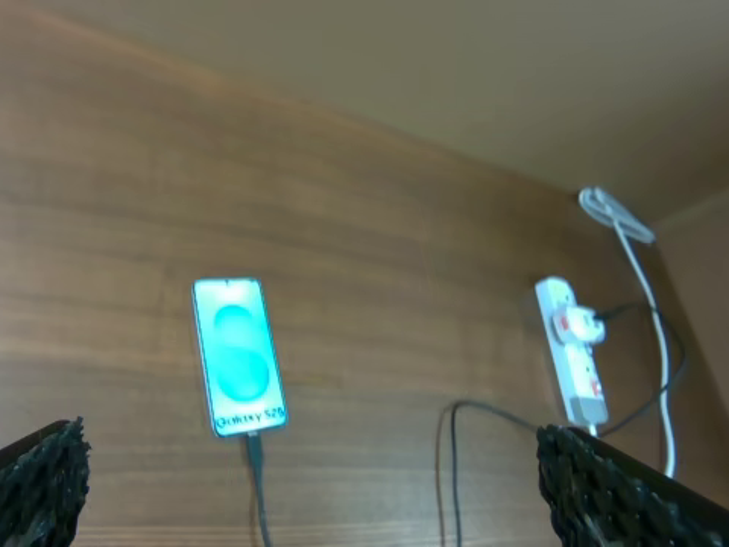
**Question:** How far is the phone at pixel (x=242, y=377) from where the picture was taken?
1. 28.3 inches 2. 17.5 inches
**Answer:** 2. 17.5 inches

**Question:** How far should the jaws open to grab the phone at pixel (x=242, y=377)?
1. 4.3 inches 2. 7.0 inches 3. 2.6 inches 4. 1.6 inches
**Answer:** 3. 2.6 inches

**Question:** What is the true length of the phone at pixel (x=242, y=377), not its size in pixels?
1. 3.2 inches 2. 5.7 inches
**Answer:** 2. 5.7 inches

